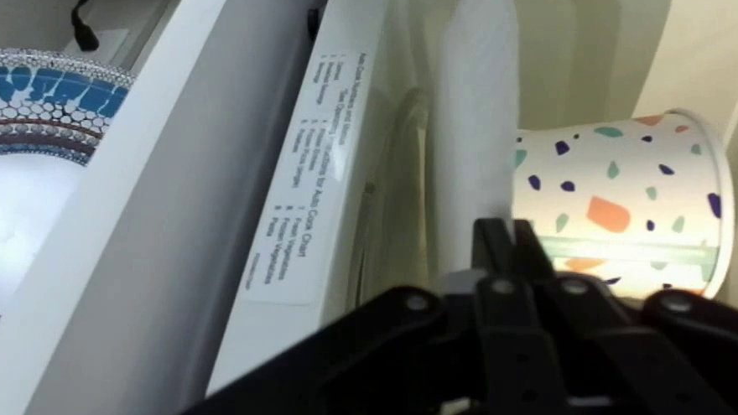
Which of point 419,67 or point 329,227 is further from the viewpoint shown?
point 419,67

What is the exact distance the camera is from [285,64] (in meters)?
0.282

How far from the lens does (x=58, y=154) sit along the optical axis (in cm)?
61.6

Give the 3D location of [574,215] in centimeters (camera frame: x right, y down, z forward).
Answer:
(6.7, 0.3, 19.8)

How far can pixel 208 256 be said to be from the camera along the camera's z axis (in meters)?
0.212

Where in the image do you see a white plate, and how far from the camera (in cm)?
[477, 102], 17.9 cm

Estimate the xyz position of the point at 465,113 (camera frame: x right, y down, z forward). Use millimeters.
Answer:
(29, -28, 183)

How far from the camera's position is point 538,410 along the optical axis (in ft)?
0.278

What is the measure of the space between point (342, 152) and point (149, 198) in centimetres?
7.9

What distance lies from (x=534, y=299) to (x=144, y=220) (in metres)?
0.113

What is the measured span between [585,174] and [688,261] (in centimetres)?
4.1

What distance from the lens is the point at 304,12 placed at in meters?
0.306

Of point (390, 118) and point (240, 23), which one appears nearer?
point (240, 23)

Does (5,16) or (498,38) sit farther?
(5,16)

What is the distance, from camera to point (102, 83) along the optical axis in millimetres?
674

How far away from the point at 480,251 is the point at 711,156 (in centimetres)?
9.7

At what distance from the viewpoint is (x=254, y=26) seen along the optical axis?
25.1 cm

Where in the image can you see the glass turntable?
(408, 162)

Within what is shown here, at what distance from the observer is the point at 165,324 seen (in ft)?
0.612
